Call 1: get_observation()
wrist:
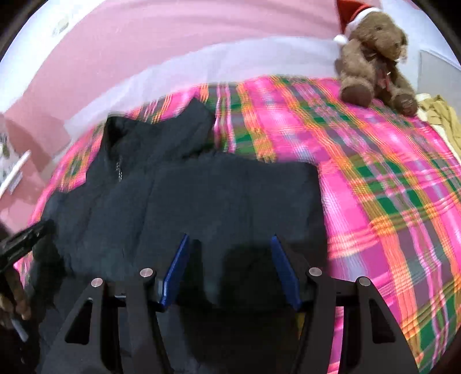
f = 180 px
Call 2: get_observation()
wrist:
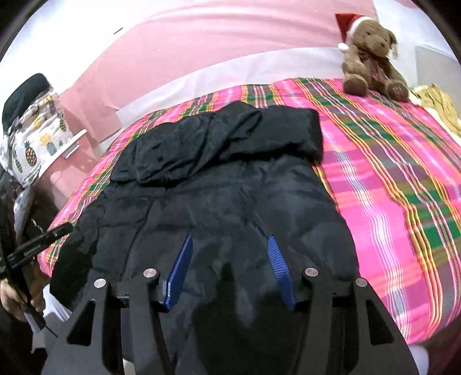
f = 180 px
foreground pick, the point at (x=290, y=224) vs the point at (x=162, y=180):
the point at (x=290, y=224)
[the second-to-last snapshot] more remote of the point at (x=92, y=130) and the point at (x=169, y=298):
the point at (x=92, y=130)
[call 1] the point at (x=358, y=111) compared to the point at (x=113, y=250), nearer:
the point at (x=113, y=250)
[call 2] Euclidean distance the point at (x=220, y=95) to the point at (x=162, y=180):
656 mm
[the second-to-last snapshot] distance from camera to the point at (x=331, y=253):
158 mm
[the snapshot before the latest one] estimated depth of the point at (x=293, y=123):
350 mm
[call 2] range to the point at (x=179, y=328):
122 mm
